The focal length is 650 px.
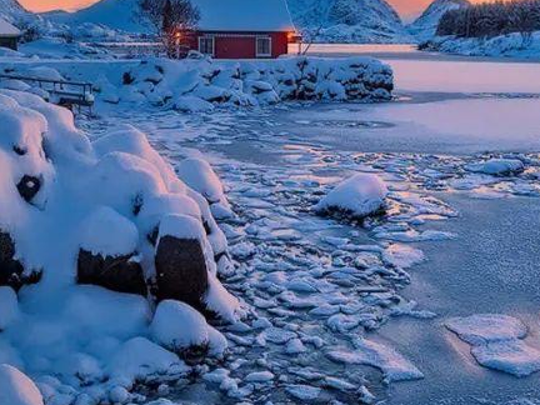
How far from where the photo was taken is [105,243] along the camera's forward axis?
19.8 ft

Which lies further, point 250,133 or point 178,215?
point 250,133

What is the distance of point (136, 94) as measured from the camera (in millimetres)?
26572

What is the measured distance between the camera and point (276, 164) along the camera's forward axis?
1436cm

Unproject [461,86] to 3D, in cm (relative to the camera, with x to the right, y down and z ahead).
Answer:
(1130, -682, 3804)

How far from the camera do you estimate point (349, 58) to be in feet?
103

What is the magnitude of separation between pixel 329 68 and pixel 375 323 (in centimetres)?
2518

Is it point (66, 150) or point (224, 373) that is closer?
point (224, 373)

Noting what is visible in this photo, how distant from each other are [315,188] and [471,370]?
22.6 ft

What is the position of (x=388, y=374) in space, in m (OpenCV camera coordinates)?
(0.96, 1.40, 5.31)

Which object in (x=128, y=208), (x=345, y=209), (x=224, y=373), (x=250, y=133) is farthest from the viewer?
(x=250, y=133)

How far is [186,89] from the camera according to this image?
26479 mm

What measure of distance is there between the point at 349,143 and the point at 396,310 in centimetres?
1134

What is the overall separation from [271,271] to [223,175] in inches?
218

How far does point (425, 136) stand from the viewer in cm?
1854

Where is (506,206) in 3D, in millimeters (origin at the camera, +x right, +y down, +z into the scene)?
(3906, 68, 10674)

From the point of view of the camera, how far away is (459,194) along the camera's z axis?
11.6m

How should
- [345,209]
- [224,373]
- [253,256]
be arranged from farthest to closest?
[345,209]
[253,256]
[224,373]

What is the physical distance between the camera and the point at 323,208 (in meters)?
10.2

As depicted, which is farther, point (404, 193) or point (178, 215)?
point (404, 193)

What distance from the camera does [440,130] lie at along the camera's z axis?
19.9 m

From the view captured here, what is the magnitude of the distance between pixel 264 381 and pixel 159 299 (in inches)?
56.5

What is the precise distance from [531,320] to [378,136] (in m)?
12.7
